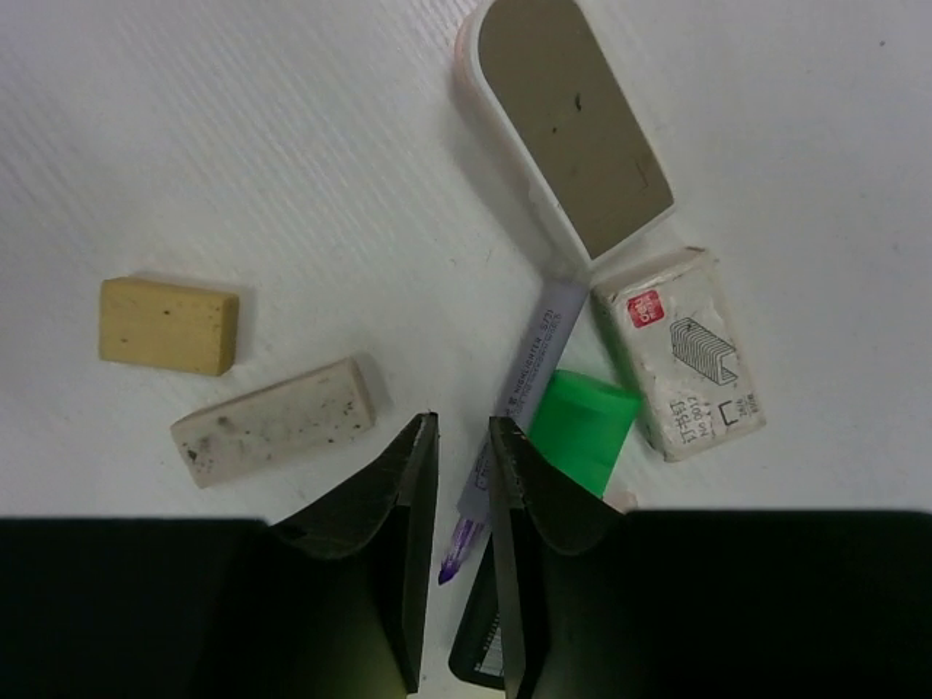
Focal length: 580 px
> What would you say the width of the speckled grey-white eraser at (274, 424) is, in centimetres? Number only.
2
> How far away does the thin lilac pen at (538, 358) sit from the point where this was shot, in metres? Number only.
0.16
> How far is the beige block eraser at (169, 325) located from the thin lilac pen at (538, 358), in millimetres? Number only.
101
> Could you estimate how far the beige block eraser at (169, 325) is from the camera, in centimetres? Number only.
15
